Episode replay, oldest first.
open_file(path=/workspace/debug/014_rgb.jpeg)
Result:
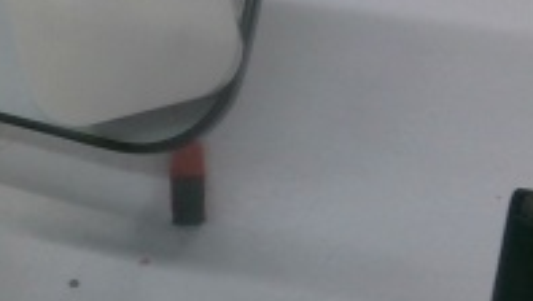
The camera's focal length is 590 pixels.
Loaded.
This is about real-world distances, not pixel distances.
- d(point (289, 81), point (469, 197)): 8.7 cm.
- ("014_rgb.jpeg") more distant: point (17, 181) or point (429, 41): Point (429, 41).
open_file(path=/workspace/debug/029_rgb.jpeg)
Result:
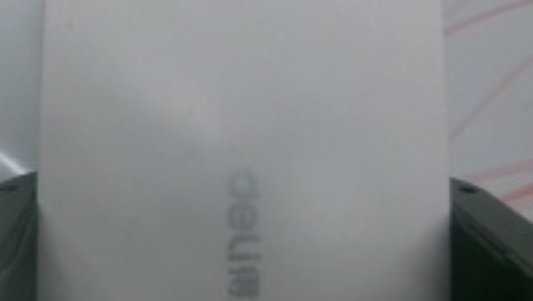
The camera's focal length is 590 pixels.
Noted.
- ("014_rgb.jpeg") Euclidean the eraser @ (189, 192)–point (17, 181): 6.5 cm.
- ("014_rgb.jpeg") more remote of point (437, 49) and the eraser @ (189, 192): Point (437, 49).
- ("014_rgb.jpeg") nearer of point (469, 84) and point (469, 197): Point (469, 197).
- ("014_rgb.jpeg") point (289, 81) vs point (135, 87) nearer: Point (135, 87).
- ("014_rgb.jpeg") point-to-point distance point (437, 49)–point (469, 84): 2.9 cm.
